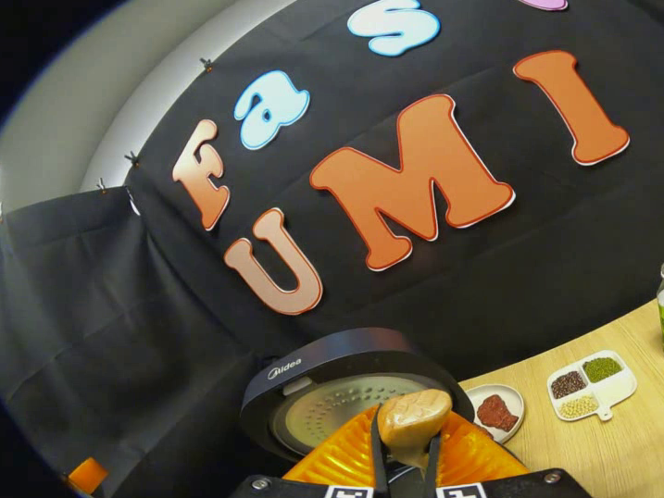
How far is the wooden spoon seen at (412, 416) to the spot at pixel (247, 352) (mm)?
About 1040 millimeters

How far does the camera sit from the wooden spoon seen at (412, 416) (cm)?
About 9.7 centimeters

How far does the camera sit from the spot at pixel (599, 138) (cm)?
About 38.0 centimeters

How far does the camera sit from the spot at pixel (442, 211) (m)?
About 0.585 meters

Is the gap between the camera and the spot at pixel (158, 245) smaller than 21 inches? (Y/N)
N

